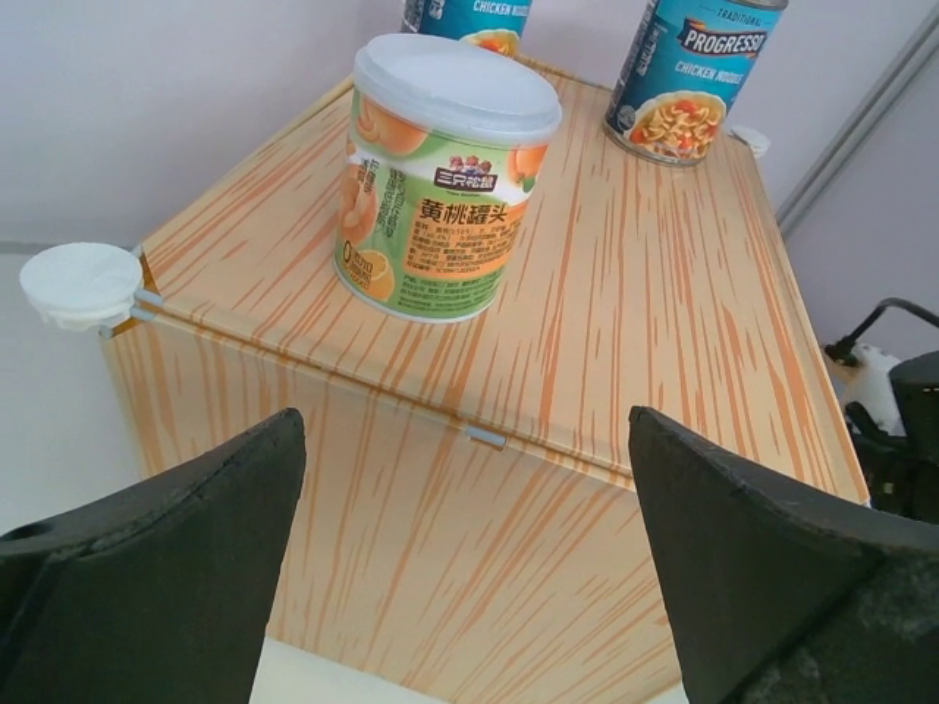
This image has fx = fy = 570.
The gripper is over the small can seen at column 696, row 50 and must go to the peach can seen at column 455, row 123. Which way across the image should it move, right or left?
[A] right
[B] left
[B]
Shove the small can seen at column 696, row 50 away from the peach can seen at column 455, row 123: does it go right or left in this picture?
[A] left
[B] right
[B]
